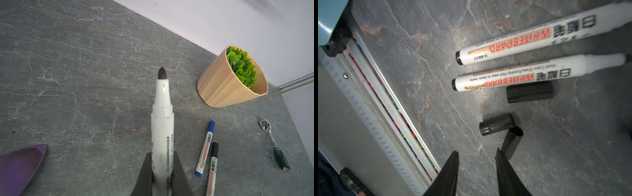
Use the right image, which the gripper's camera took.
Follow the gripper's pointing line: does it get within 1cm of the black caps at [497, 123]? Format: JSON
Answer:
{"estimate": false}
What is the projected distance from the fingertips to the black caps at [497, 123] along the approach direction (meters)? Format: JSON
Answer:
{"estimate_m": 0.022}
